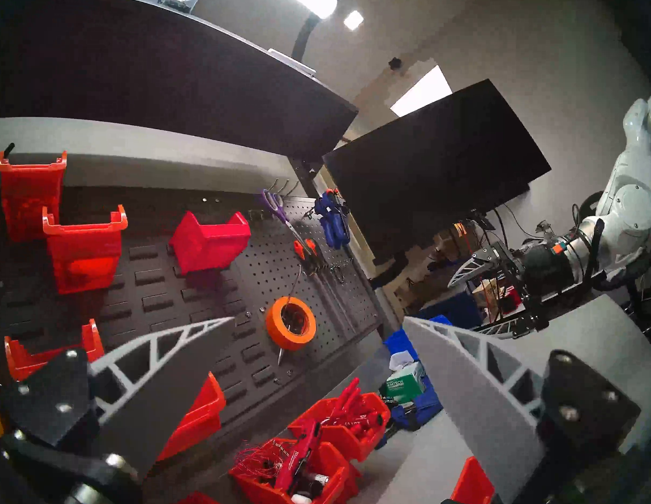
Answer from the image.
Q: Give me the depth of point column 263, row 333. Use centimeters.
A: 55.9 centimetres
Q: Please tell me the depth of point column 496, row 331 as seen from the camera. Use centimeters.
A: 35.2 centimetres
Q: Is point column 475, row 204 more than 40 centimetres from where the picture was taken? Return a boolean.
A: true
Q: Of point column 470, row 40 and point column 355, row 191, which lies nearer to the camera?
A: point column 355, row 191
